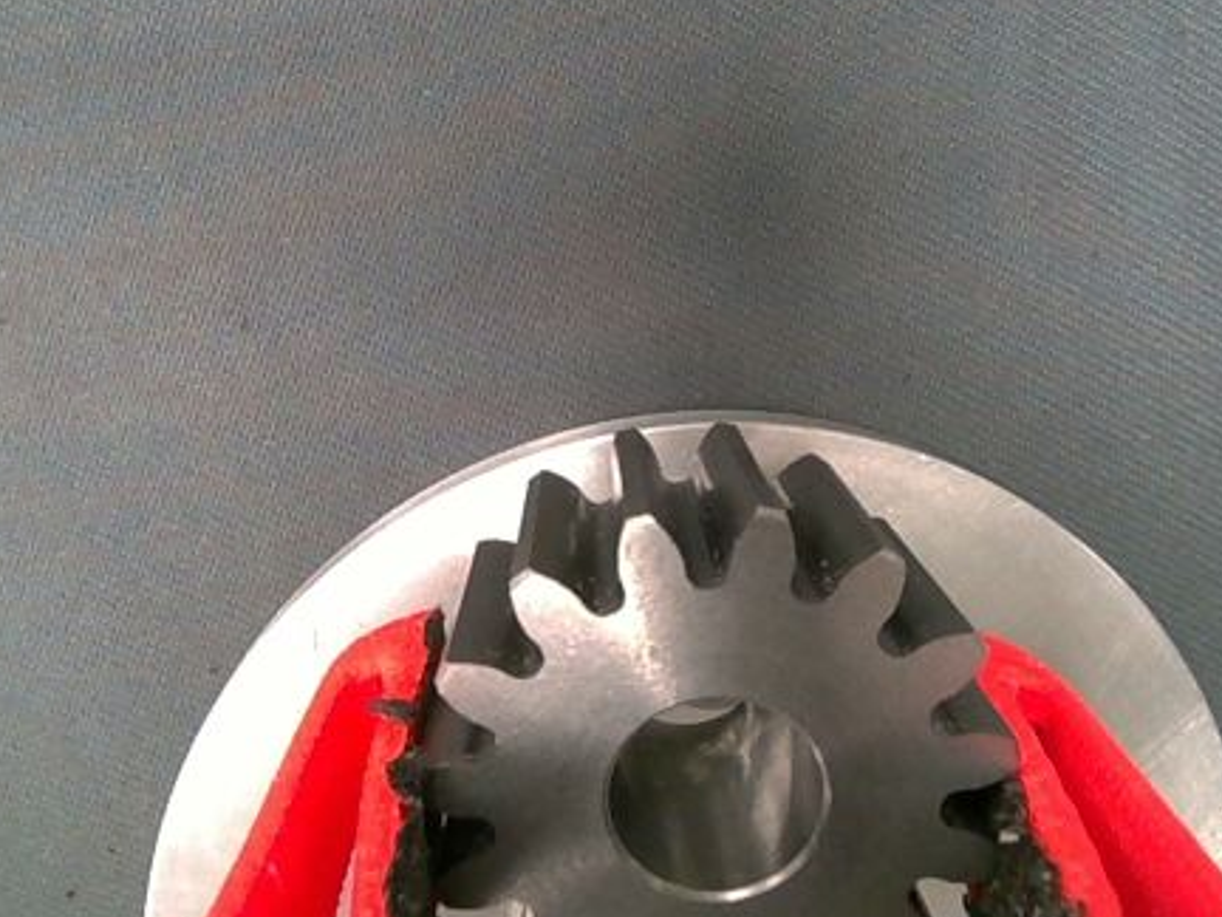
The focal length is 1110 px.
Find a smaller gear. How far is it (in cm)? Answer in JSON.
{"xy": [705, 785], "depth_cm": 8.3}
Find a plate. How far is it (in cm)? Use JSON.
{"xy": [1056, 587], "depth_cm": 13.8}
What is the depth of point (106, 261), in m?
0.13
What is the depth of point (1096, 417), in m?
0.14
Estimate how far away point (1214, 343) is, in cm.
13.9
